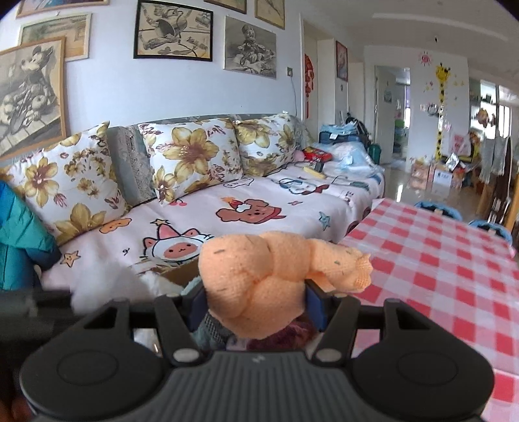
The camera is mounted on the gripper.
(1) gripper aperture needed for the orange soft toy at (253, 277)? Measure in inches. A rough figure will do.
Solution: 2 in.
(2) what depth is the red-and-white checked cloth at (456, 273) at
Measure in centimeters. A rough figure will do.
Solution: 40 cm.
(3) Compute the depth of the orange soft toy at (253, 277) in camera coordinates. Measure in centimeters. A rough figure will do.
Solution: 11 cm.
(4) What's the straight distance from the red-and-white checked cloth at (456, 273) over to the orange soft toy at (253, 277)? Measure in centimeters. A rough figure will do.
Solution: 53 cm.
